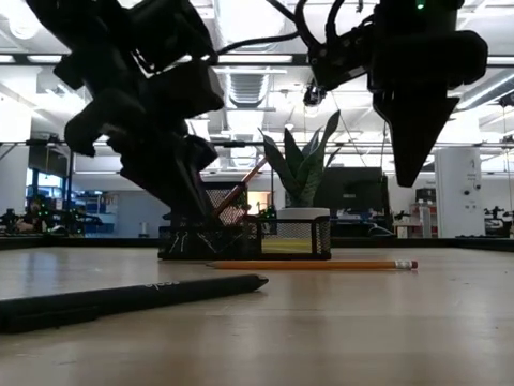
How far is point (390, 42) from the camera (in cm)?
20.7
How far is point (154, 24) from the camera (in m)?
0.329
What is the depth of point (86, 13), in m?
0.325
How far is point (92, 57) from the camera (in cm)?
32.8
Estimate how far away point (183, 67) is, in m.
0.305
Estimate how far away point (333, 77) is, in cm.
29.6
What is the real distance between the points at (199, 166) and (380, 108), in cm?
21.1
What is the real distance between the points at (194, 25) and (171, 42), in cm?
2.7
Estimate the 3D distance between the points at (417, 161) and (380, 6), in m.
0.123
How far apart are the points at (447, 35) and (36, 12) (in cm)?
35.6
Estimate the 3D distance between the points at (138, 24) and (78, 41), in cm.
7.7
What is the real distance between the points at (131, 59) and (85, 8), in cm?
5.8
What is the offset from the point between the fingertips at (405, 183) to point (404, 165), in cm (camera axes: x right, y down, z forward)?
-0.6, -1.5, -1.1
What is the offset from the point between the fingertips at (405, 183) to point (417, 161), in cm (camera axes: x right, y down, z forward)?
0.2, -1.8, -1.6
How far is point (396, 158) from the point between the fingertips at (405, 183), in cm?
2.7
